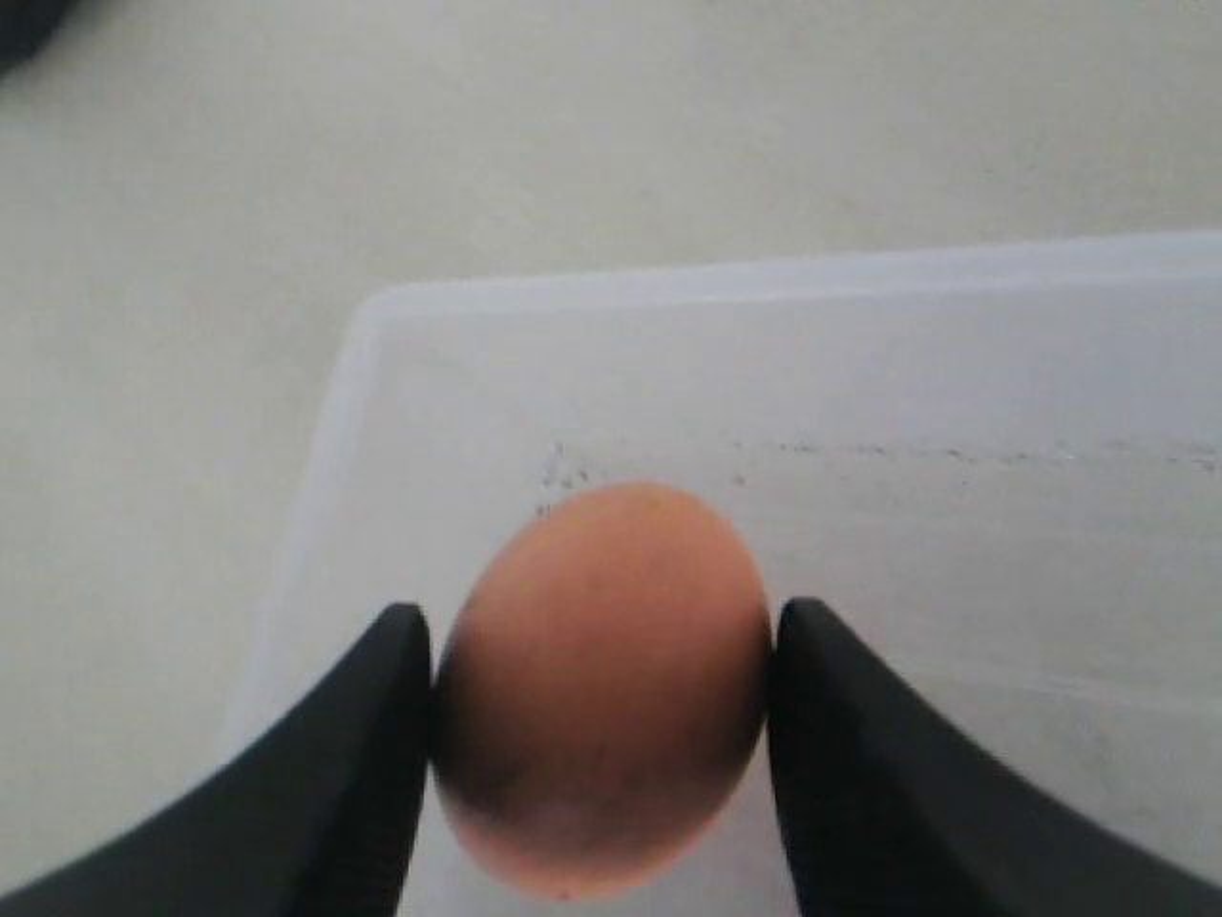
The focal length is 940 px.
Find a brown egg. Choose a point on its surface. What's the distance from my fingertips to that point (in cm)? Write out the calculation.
Where the fingertips would meet: pixel (603, 667), depth ≈ 12.0 cm
Brown egg: pixel (600, 682), depth ≈ 10.1 cm
Forward = object depth − fingertip depth = 10.1 − 12.0 = -1.9 cm
Right of the fingertips ≈ 0.0 cm
Down from the fingertips ≈ -0.3 cm
Distance = √(forward² + right² + down²) = √((-1.9)² + 0.0² + (-0.3)²) = 1.9 cm
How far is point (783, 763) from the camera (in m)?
0.112
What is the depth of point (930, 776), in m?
0.077
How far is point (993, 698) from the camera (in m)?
0.153
